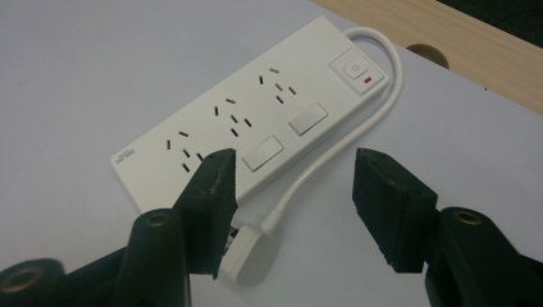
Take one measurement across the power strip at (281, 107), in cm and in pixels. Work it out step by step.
Physical size ≈ 20.8 cm
Endpoints: (139, 205), (362, 52)
Size in pixels = √((362 − 139)² + (205 − 52)²) = 270 px
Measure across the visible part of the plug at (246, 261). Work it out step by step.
Physical size ≈ 3.3 cm
Endpoints: (236, 281), (263, 231)
Size in pixels = √((263 − 236)² + (281 − 231)²) = 57 px
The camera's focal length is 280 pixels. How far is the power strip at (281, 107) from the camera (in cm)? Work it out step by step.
Depth = focal length × physical size ÷ size in pixels = 280 × 20.8 ÷ 270 = 21.6 cm
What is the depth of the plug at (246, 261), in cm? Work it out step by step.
Depth = focal length × physical size ÷ size in pixels = 280 × 3.3 ÷ 57 = 16.2 cm
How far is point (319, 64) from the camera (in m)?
0.227
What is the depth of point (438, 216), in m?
0.069
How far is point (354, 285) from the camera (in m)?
0.197
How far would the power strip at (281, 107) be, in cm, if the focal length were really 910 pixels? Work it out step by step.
Depth = focal length × physical size ÷ size in pixels = 910 × 20.8 ÷ 270 = 70.1 cm
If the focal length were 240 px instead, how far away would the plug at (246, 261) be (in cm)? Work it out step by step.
Depth = focal length × physical size ÷ size in pixels = 240 × 3.3 ÷ 57 = 13.9 cm
